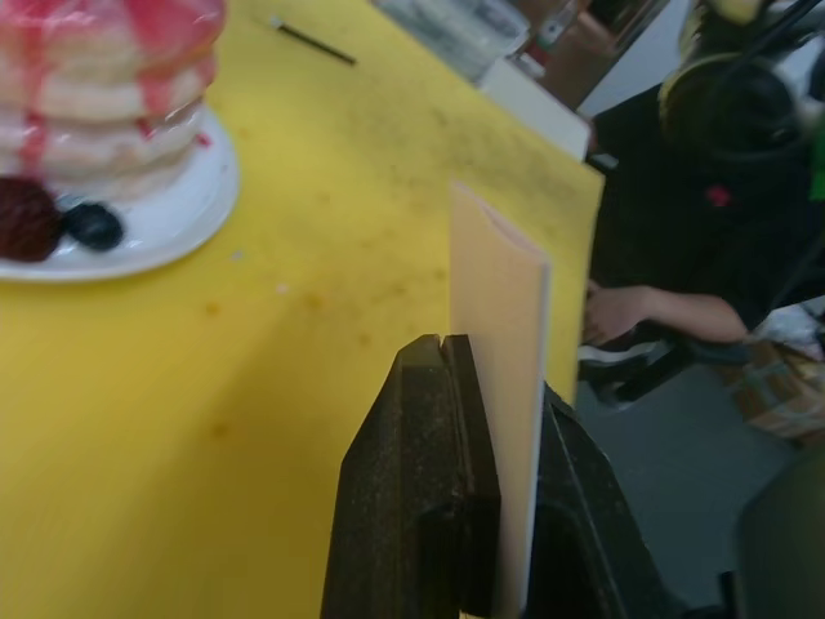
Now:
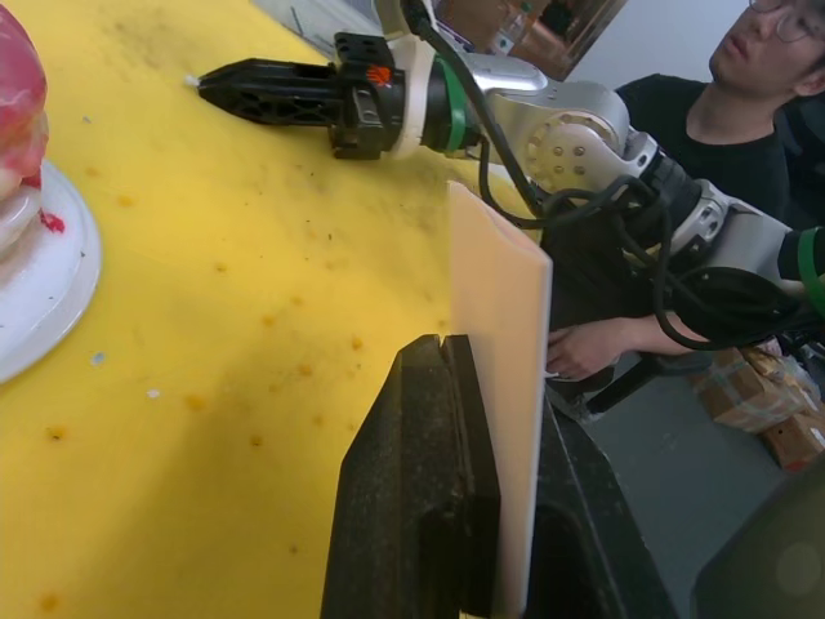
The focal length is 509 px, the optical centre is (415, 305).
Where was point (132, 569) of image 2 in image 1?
[276, 417]
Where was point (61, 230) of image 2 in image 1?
[210, 147]
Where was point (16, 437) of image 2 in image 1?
[183, 306]
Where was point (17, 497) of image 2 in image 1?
[189, 349]
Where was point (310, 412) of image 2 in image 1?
[403, 322]
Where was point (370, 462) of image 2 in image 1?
on the gripper
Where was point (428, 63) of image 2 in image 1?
moved
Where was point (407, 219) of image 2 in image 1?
[476, 176]
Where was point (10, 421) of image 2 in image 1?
[178, 293]
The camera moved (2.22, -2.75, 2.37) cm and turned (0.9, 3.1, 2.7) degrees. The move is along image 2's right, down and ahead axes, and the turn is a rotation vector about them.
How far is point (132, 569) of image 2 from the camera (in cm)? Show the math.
Same point in image 1: (276, 417)
Lens distortion: small
With the camera's turn undone = (276, 417) rotated by (-0.9, -3.1, -2.7) degrees = (251, 435)
Parallax in y = 435 - 569 = -134 px
Pixels from centre = 435 - 305 = 130 px
Depth = (focal length * move down - pixels from centre * move ahead) / parallax = (509 * (-2.75) - 130 * 2.37) / (-134) = (-1399.75 - 308.1) / (-134) = -1707.85 / (-134) = 12.7 cm
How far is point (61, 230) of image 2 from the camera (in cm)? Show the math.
Same point in image 1: (210, 147)
Lens distortion: small
With the camera's turn undone = (210, 147) rotated by (-0.9, -3.1, -2.7) degrees = (171, 163)
Parallax in x = 171 - 61 = 110 px
Pixels from centre = 171 - 415 = -244 px
Depth = (focal length * move right - pixels from centre * move ahead) / parallax = (509 * 2.22 - (-244) * 2.37) / 110 = (1129.98 - (-578.28)) / 110 = 1708.26 / 110 = 15.5 cm
